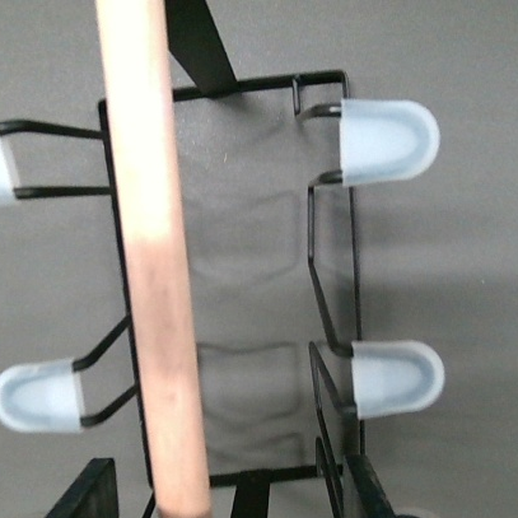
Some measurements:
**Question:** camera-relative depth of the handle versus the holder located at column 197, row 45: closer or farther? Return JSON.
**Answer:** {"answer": "closer"}

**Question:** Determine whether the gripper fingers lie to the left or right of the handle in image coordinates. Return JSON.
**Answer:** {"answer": "right"}

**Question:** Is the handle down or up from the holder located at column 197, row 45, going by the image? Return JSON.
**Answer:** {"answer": "down"}

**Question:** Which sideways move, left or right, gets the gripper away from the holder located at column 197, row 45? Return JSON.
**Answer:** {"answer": "right"}

